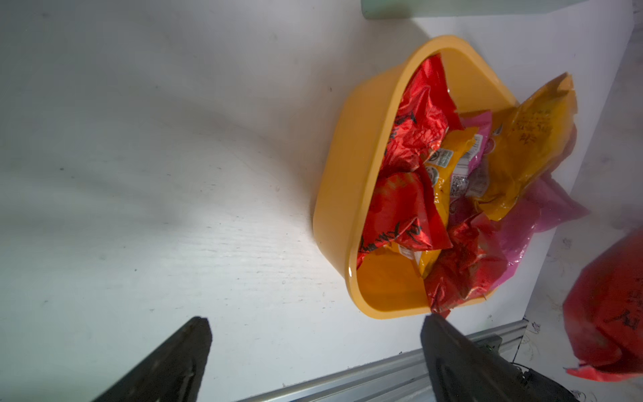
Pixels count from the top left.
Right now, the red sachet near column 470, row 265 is 124 mm from the gripper tips.
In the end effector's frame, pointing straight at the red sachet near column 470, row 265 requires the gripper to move down.
